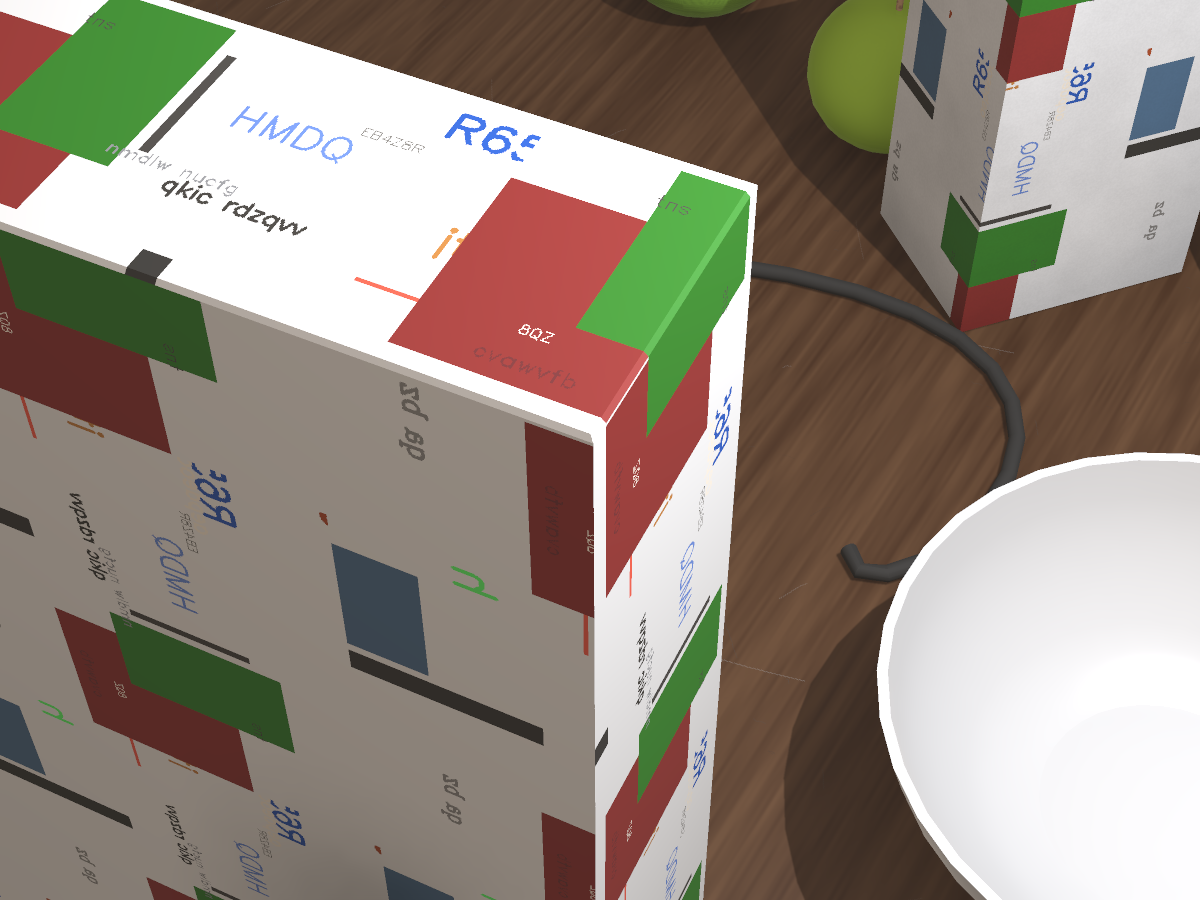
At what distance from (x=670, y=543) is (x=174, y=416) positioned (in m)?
0.083

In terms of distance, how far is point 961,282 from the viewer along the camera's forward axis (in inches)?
27.78

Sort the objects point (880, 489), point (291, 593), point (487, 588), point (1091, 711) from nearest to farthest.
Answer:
1. point (487, 588)
2. point (291, 593)
3. point (1091, 711)
4. point (880, 489)

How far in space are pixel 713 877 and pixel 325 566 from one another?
0.898ft

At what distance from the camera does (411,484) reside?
1.014 feet

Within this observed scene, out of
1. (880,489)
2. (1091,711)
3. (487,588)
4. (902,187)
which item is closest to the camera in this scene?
(487,588)

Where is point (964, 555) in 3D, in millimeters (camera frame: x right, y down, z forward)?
(106, 31, 595)

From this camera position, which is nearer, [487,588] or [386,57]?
[487,588]

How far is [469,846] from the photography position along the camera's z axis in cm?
38.7

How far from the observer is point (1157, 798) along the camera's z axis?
592 mm

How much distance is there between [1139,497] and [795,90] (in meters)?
0.263

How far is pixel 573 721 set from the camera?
13.28 inches

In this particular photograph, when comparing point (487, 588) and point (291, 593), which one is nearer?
point (487, 588)

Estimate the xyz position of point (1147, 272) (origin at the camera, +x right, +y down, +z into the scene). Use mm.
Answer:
(195, -63, 731)

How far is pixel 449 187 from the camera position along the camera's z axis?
315mm

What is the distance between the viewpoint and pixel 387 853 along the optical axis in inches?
15.98

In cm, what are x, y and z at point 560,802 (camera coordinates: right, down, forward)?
(-0.7, 6.2, 35.9)

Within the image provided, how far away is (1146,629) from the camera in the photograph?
0.619 meters

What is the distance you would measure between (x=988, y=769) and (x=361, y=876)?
0.775ft

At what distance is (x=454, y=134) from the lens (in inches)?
12.71

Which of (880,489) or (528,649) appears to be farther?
(880,489)

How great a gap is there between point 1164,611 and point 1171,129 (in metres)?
0.166

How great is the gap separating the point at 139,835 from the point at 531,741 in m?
0.147
